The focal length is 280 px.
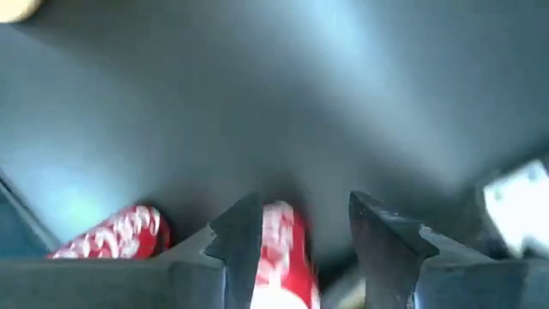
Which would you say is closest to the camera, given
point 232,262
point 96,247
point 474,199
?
point 232,262

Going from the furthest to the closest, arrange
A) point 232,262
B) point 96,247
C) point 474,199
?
point 474,199 > point 96,247 > point 232,262

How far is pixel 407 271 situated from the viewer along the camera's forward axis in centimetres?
6.6

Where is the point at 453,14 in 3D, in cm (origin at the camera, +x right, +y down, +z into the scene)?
(14.3, -11.6, 22.7)

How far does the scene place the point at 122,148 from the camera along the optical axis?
0.278 m

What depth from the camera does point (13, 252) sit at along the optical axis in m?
0.311

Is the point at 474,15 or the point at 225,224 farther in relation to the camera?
the point at 474,15

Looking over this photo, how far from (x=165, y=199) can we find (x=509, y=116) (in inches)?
12.78

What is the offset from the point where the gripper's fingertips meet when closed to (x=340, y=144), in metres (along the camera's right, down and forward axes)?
(0.046, -0.028, 0.146)

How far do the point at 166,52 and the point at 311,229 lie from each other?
215mm

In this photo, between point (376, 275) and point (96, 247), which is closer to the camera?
point (376, 275)

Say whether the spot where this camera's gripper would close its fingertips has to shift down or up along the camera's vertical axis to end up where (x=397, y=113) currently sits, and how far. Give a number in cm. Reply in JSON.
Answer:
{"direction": "up", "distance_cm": 5.5}

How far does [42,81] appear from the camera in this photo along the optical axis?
275 millimetres

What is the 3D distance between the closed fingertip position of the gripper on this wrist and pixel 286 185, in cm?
15.8

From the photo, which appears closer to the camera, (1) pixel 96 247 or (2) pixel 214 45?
(1) pixel 96 247

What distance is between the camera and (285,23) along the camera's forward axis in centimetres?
24.3

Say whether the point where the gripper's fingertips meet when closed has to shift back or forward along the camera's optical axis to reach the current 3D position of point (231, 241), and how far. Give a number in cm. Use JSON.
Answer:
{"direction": "back", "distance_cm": 4.3}

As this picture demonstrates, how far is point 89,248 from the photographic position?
0.668 ft

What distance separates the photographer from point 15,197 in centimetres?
30.1

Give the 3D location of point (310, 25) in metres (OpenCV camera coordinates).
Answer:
(0.028, -0.112, 0.241)

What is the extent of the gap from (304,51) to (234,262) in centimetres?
21.6

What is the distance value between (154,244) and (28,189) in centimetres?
17.0

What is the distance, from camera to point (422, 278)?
0.060 m

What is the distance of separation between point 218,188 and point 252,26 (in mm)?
153

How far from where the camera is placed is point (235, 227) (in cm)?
7.4

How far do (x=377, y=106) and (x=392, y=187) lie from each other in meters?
0.076

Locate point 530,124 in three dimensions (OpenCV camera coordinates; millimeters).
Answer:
(213, -26, 235)
